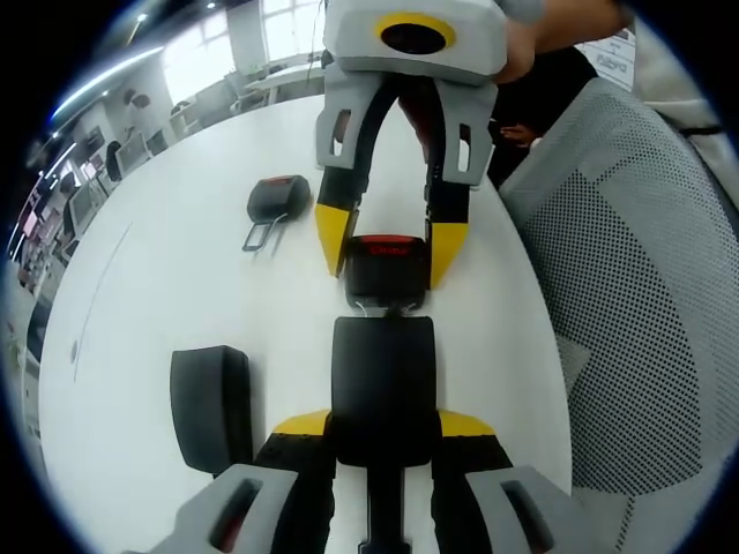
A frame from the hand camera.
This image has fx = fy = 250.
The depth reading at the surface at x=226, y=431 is 92 millimetres.
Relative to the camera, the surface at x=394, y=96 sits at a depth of 112 millimetres.
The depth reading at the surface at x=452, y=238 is 133 millimetres.
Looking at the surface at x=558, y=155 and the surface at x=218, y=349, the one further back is the surface at x=558, y=155.
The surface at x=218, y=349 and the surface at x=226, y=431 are 45 millimetres apart.
